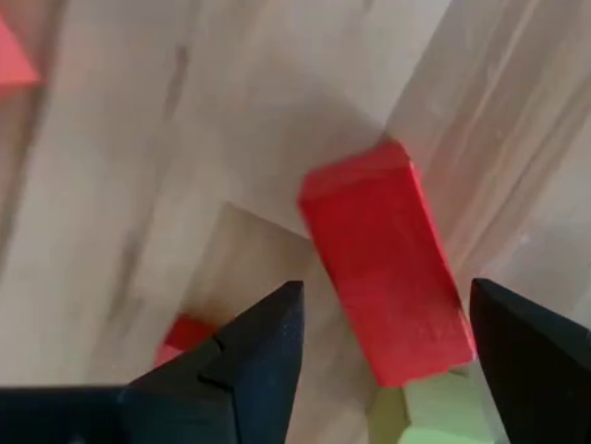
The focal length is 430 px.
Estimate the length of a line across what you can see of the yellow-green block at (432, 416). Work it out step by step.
Physical size ≈ 3.9 cm
Edge pixels: (370, 416), (483, 416)
Apparent size = 483 - 370 = 113 px
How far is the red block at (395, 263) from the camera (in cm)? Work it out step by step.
Physical size ≈ 2.8 cm
Edge pixels: (335, 286), (440, 247)
Apparent size = sqrt((440 - 335)^2 + (286 - 247)^2) = 112 px
Distance = focal length * physical size / apparent size = 430 * 2.8 / 112 = 10.8 cm
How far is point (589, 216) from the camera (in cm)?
13.8
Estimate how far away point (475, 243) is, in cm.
14.0
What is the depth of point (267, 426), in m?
0.076
